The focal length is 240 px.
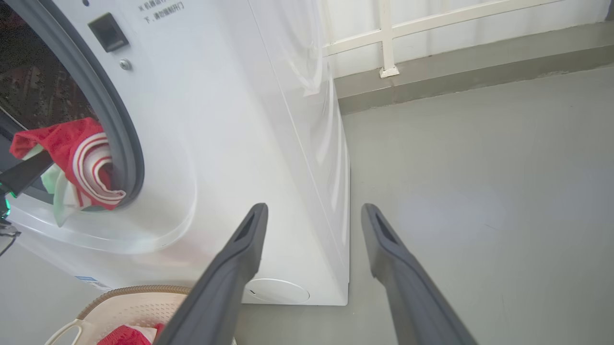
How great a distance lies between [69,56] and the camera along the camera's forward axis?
166mm

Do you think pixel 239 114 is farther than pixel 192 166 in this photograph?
No

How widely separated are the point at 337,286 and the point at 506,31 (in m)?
1.02

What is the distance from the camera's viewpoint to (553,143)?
1.661 feet

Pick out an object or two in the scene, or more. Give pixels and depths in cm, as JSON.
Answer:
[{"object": "grey door seal", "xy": [126, 126], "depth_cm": 20.6}, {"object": "washing machine", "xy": [216, 143], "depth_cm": 17.9}]

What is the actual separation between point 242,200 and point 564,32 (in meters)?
1.16

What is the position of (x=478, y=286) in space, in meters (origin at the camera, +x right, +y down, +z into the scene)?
(0.271, 0.182, 0.359)

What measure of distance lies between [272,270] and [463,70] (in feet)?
2.67

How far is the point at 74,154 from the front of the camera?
222 millimetres

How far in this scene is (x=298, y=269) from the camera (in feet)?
0.97

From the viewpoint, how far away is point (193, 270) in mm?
337

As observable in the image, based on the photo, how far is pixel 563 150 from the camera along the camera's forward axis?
48.4 cm

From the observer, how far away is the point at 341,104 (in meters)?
0.83

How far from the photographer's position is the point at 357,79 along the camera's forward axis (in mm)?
888

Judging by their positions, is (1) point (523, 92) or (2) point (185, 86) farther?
(1) point (523, 92)

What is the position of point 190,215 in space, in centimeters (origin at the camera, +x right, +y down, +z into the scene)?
(-12.5, 4.8, 25.3)

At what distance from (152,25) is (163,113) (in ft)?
0.24

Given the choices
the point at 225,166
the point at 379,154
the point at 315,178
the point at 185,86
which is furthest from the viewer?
the point at 379,154
